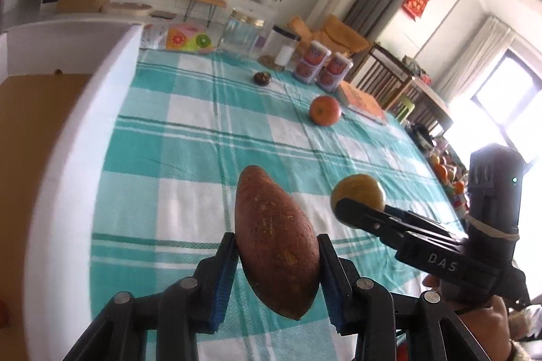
With equal real widths, which would appear wider in the image: the brown sweet potato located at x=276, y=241 or the red apple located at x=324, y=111? -> the brown sweet potato
If the brown sweet potato is nudged a bit to the left in the camera view, does the horizontal gap between it and the round yellow fruit located at x=359, y=187 shrink? -> no
In a horizontally flipped copy of this image, which side of the brown sweet potato would the round yellow fruit located at x=359, y=187 be on, right or left? -> left
Suppose the gripper picks items starting from the bottom of the frame and working up. Which of the round yellow fruit located at x=359, y=187 or the red apple does it pick first? -> the round yellow fruit
Consider two claims. First: the brown sweet potato is farther from the lens than the round yellow fruit located at x=359, y=187. Second: the round yellow fruit located at x=359, y=187 is farther from the lens than the brown sweet potato. Which one is wrong, the first claim or the second claim? -> the first claim
After a quarter turn clockwise of the image, which of the brown sweet potato or the red apple lies closer to the left edge? -> the brown sweet potato
